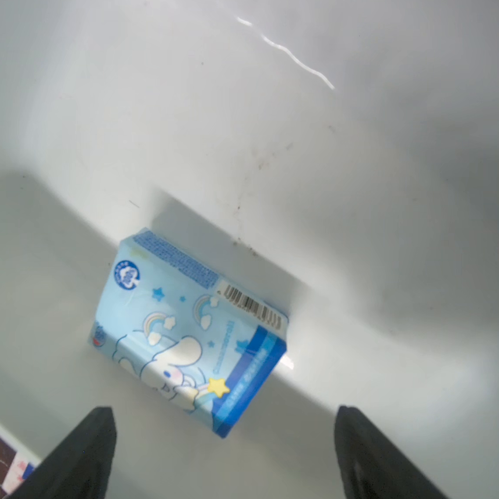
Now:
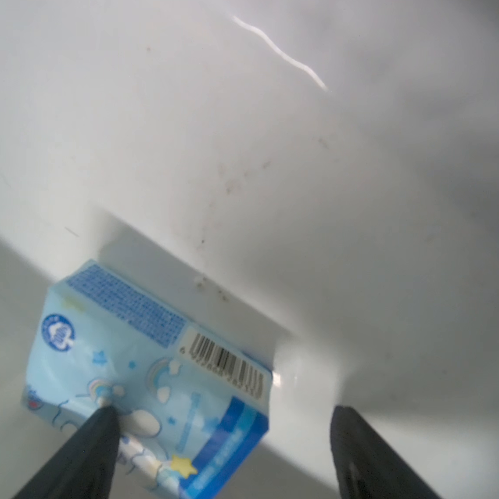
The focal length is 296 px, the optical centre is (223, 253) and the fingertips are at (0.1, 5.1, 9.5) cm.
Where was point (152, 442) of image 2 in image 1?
[192, 369]
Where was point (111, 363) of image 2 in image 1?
[166, 298]
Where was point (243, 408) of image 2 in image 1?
[267, 334]
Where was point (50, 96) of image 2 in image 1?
[124, 100]
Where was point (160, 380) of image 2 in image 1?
[204, 310]
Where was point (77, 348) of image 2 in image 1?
[141, 286]
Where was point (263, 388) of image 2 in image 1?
[281, 325]
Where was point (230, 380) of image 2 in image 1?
[255, 316]
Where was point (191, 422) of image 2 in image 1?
[226, 344]
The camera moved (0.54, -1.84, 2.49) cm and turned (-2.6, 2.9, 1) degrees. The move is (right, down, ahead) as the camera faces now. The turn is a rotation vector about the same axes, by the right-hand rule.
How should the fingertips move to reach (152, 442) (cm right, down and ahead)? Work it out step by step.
Match in image 1: (192, 369)
Lens distortion: small
With the camera's turn undone = (192, 369) rotated by (2.6, -2.9, -1) degrees = (179, 355)
Parallax in y = 355 - 442 = -87 px
Pixels from centre = 355 - 253 = 102 px
Depth = (focal length * move down - pixels from centre * move ahead) / parallax = (296 * (-1.84) - 102 * 2.49) / (-87) = (-544.64 - 253.98) / (-87) = -798.62 / (-87) = 9.2 cm
Right of the camera: about -2.2 cm
Down from the camera: about 5.5 cm
From the fingertips = (right, down, depth) - fingertips = (-2.2, 5.5, 9.2) - (0.1, 5.1, 9.5) = (-2.3, 0.4, -0.3) cm
Between the fingers? maybe
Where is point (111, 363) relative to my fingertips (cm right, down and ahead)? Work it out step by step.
Match in image 1: (166, 298)
Lens distortion: small
With the camera's turn undone = (166, 298) rotated by (2.6, -2.9, -1) degrees = (151, 286)
Parallax in y = 286 - 363 = -77 px
Pixels from centre = 286 - 253 = 33 px
Depth = (focal length * move down - pixels from centre * move ahead) / parallax = (296 * (-1.84) - 33 * 2.49) / (-77) = (-544.64 - 82.17) / (-77) = -626.81 / (-77) = 8.1 cm
Right of the camera: about -3.1 cm
Down from the camera: about 2.8 cm
From the fingertips = (right, down, depth) - fingertips = (-3.1, 2.8, 8.1) - (0.1, 5.1, 9.5) = (-3.2, -2.3, -1.4) cm
Between the fingers? no
